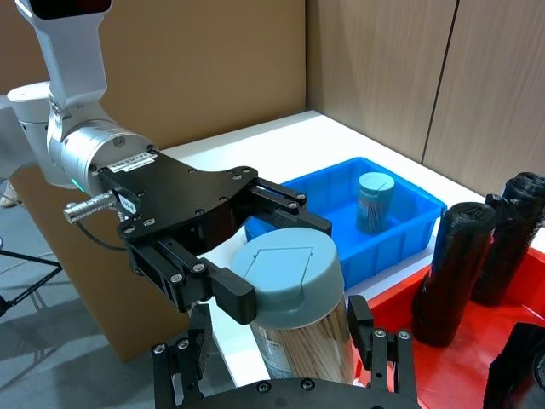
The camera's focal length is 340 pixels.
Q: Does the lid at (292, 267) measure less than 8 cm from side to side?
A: Yes
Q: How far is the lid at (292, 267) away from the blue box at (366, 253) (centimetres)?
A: ~28 cm
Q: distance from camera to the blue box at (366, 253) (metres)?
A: ~0.40 m
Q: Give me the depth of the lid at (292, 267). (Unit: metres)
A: ~0.14 m
